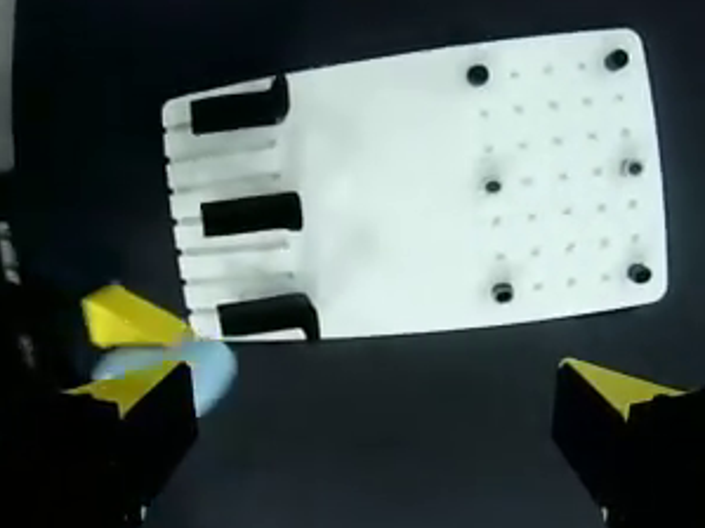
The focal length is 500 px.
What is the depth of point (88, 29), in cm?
31.1
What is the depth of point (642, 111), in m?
0.256
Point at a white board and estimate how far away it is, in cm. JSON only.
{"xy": [392, 149], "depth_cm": 27.8}
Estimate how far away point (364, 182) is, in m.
0.281
